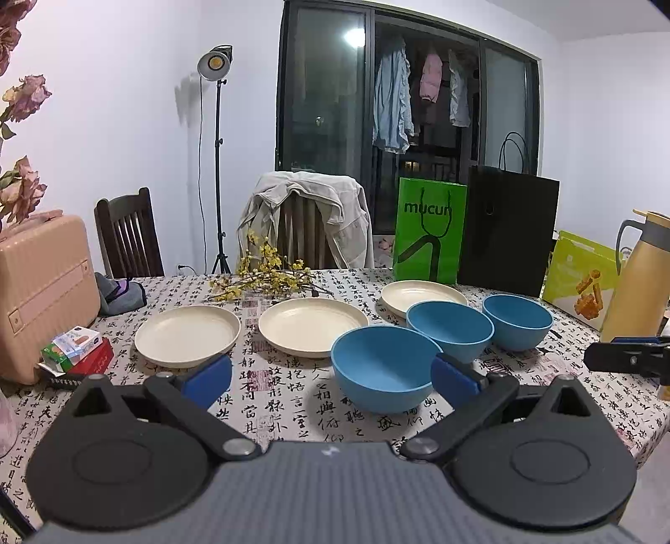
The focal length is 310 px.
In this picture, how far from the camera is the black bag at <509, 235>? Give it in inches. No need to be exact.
30in

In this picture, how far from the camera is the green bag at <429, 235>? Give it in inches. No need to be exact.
32in

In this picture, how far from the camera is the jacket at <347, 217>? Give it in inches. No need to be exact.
58in

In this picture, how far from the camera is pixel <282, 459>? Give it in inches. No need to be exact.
2in

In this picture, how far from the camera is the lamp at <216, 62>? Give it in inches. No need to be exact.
55in

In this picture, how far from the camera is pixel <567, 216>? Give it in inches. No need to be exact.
96in

